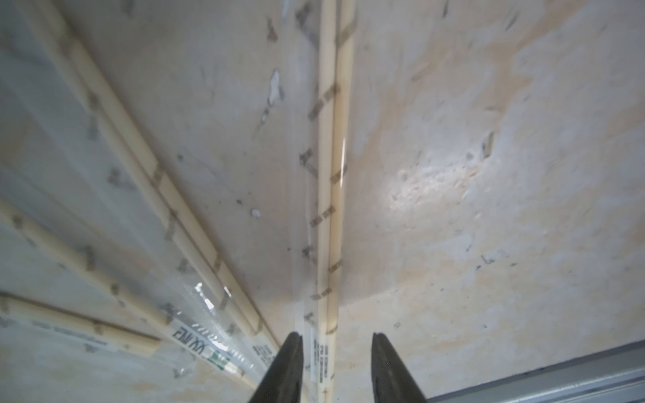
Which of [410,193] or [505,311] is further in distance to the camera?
[505,311]

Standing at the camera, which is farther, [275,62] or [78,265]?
[78,265]

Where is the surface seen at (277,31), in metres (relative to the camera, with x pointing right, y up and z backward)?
(-0.015, 0.048, -0.063)

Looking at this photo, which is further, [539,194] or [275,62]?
[539,194]

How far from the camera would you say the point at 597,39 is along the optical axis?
67mm

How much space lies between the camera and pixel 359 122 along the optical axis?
74mm

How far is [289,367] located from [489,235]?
0.092m

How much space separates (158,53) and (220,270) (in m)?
0.073

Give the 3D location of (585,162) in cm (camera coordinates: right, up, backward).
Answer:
(9.4, 1.8, -8.3)

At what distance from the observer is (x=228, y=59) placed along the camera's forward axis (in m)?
0.066

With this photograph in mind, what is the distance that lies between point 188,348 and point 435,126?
145 millimetres

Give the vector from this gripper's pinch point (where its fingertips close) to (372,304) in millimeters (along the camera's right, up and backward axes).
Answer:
(20, 10, -13)

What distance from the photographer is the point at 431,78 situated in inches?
2.75

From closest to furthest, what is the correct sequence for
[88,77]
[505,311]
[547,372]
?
1. [88,77]
2. [505,311]
3. [547,372]

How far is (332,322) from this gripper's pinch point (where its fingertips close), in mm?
16

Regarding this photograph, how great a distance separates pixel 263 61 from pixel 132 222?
73 millimetres

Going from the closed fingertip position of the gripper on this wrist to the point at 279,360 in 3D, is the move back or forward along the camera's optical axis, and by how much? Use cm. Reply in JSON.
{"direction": "back", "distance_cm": 1.9}

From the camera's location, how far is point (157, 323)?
0.346ft

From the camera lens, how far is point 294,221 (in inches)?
3.46

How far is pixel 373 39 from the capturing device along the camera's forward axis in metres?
0.065

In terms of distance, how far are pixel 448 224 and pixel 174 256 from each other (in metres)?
0.112

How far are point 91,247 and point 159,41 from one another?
0.255 feet

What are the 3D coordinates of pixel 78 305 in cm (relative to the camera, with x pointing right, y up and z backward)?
(-11.3, -3.8, -10.0)

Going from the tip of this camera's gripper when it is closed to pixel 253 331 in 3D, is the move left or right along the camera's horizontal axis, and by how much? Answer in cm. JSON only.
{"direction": "left", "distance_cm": 3.8}

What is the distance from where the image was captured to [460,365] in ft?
0.431

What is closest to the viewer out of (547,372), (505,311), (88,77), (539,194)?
(88,77)

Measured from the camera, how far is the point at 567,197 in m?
0.089
